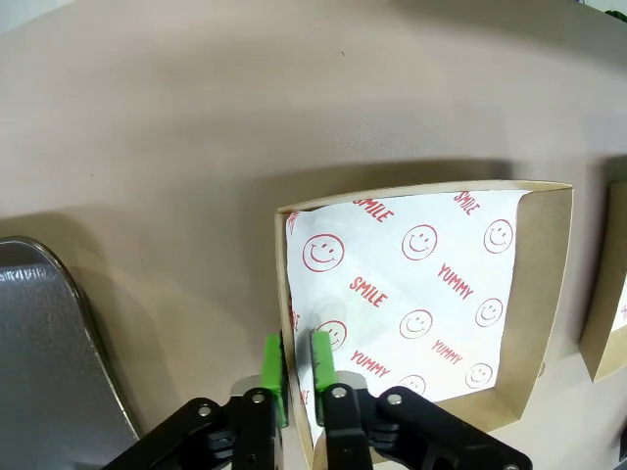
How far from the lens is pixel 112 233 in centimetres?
14.7

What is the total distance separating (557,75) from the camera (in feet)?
0.476

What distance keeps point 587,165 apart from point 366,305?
159 millimetres

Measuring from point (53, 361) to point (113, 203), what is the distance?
0.104 metres

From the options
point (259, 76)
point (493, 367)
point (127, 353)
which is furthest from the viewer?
point (493, 367)

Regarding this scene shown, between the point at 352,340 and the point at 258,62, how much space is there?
0.135 m

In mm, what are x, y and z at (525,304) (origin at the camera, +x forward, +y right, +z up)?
(165, 118, -33)

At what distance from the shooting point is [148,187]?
0.143m

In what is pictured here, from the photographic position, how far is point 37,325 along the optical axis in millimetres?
151

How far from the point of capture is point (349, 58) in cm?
13.6

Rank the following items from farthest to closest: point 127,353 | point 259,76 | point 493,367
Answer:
1. point 493,367
2. point 127,353
3. point 259,76

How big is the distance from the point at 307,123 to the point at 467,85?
0.079 metres

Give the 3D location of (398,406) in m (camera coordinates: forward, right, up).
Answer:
(0.092, 0.026, -0.047)

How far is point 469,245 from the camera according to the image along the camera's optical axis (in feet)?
0.529

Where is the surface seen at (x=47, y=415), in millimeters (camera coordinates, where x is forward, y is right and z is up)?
(169, -171, -115)

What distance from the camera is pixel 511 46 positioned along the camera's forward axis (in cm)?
13.9

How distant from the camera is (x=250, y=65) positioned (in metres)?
0.133

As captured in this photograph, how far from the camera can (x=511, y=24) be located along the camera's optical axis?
0.135 metres

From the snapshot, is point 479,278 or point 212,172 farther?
point 479,278

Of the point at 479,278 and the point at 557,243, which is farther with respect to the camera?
the point at 479,278

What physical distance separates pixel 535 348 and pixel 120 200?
22.3cm

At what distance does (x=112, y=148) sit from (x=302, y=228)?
92 mm
